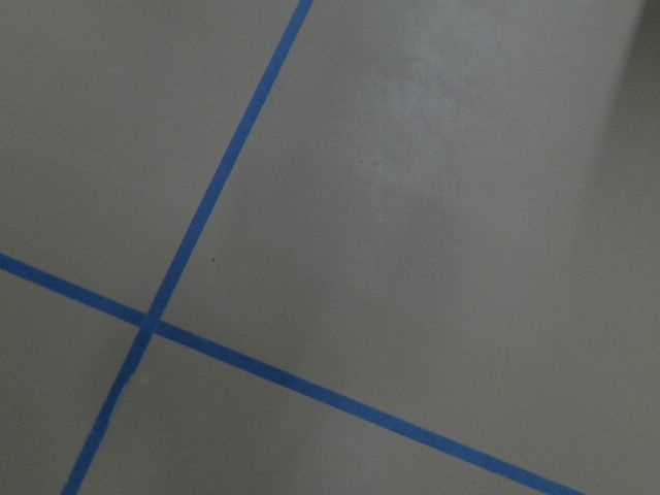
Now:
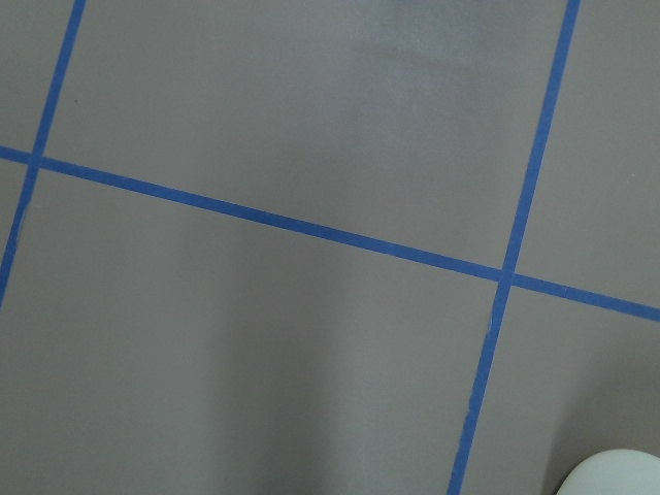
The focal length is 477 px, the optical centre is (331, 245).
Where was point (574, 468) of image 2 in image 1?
out of view
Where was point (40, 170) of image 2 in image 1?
[154, 336]
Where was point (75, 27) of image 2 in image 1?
[224, 175]
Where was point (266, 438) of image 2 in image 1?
out of view
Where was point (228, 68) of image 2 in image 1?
[393, 253]
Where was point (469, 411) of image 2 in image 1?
out of view
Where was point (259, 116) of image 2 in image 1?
[421, 313]
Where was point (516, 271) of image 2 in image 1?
out of view
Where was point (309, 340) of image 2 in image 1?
out of view
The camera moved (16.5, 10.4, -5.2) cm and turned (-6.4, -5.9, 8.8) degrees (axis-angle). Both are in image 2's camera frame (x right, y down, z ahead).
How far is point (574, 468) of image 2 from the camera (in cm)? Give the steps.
In image 1: out of view, so can't triangulate
Estimated depth ≈ 36.6 cm
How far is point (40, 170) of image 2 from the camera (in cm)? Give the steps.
In image 1: (154, 336)
Lens distortion: small
Without the rotation = (154, 336) rotated by (6.4, 5.9, -8.8) degrees = (221, 301)
Shift in x = 221 − 40 = 181 px
Pixels from centre = 221 − 331 = -110 px
Depth = (focal length × move right − pixels from centre × move ahead) / shift = (477 × 16.5 − (-110) × (-5.2)) / 181 = (7870.5 − 572) / 181 = 7298.5 / 181 = 40.3 cm
